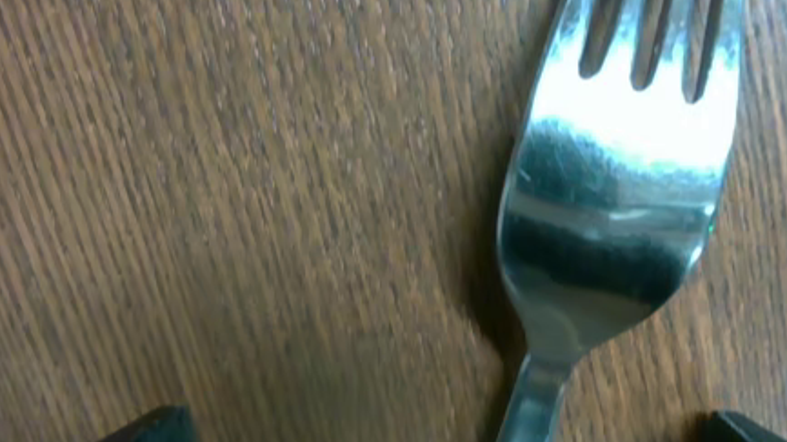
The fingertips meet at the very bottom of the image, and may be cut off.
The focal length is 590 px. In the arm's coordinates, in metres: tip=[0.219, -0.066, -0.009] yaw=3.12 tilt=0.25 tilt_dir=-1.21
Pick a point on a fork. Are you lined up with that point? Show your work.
Fork: at (622, 148)
Going straight down, the gripper lands at: (443, 420)
Error right in the image ~ 0.024 m
Error up in the image ~ 0.047 m
Image right, in the arm's axes = (cos(yaw), sin(yaw)) = (cos(3.12), sin(3.12)) = (-1.000, 0.022)
Image up, in the arm's axes = (-sin(yaw), cos(yaw)) = (-0.022, -1.000)
Move = error right * image right + error up * image up = 0.024 * (-1.000, 0.022) + 0.047 * (-0.022, -1.000) = (-0.025, -0.046) m
Goal = tip + move = (0.219, -0.066) + (-0.025, -0.046) = (0.194, -0.112) m
Length of the move = sqrt((-0.025)**2 + (-0.046)**2) = 0.052 m
Lined up (within 0.02 m)? 0.052 >= 0.02, so no
